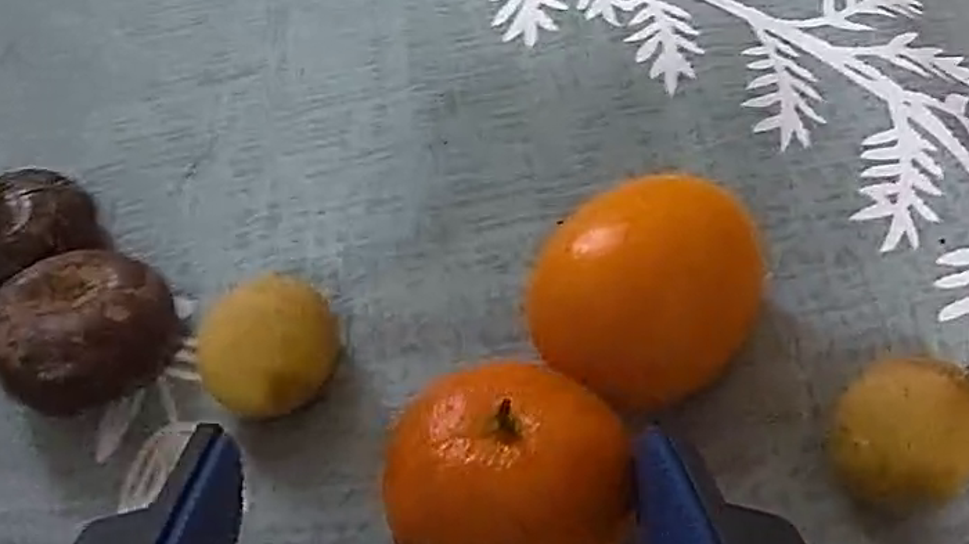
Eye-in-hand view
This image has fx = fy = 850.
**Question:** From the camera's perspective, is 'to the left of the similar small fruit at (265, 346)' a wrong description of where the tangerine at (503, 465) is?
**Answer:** yes

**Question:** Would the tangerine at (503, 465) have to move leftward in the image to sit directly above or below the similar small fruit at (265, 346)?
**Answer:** yes

